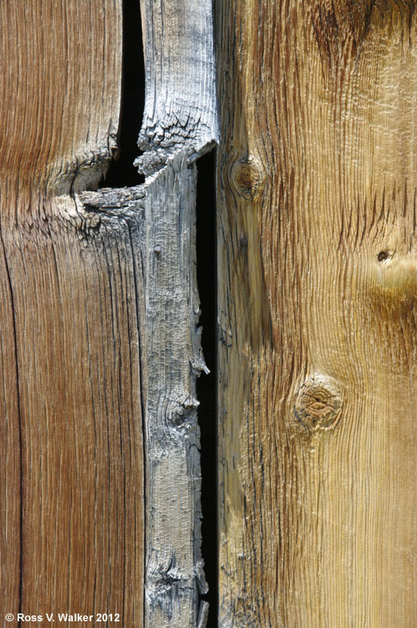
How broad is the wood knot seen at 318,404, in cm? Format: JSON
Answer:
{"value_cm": 2.7}
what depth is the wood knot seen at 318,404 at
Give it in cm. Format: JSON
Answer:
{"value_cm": 37.6}
